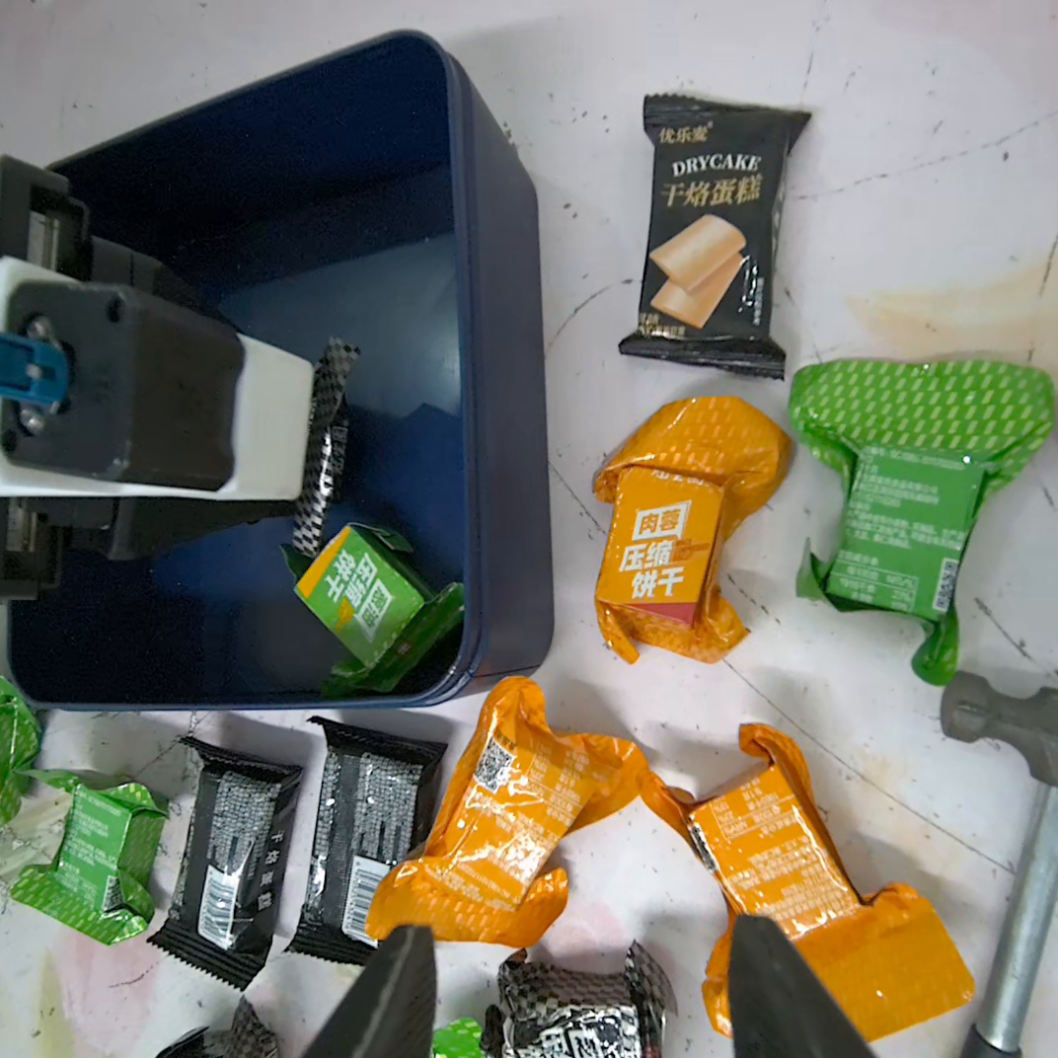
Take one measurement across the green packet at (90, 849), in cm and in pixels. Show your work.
Physical span ~ 6.3 cm
Edges: (77, 930), (103, 776)
Span in the image = sqrt((103 - 77)**2 + (930 - 776)**2) = 156 px
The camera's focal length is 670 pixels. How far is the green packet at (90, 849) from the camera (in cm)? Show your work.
Depth = focal length * physical span / span in the image = 670 * 6.3 / 156 = 27.1 cm
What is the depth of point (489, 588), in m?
0.19
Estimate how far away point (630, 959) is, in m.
0.21
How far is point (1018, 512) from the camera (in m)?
0.19
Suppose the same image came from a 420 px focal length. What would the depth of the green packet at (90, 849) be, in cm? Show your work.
Depth = focal length * physical span / span in the image = 420 * 6.3 / 156 = 17.0 cm
